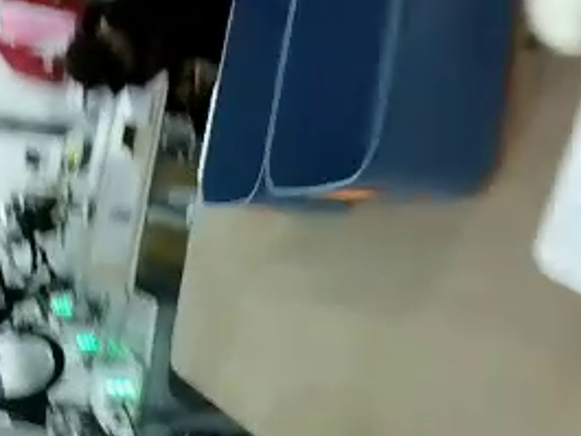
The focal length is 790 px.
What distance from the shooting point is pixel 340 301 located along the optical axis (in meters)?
0.701

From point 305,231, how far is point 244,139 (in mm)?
126

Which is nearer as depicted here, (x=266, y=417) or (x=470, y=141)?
(x=470, y=141)

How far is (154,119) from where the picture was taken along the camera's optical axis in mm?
2074

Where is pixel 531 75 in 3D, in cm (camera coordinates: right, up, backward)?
(15.6, 9.3, -49.5)

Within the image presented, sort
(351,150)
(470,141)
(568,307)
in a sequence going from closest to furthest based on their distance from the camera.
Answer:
(568,307), (470,141), (351,150)

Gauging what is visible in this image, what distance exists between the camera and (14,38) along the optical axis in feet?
16.340

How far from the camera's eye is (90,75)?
2.759 metres

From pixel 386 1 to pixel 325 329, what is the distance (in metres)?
0.299

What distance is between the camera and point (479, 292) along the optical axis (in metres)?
0.511

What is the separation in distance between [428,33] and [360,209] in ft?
0.794

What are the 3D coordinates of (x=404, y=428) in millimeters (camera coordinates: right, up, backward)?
(84, -152, -562)

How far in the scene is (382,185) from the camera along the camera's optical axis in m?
0.506

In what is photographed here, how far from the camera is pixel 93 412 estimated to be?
2244 millimetres

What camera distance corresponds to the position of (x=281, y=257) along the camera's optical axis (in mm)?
848

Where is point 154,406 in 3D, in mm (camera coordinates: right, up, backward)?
(-362, -505, -2072)

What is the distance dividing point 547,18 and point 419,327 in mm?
244

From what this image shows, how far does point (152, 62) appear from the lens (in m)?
2.763

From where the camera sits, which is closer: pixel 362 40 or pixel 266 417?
pixel 362 40

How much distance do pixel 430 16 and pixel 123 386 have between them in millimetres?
1842

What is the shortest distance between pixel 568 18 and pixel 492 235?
154 mm

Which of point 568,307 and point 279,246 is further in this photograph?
point 279,246

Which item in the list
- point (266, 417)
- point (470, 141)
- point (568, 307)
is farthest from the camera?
point (266, 417)
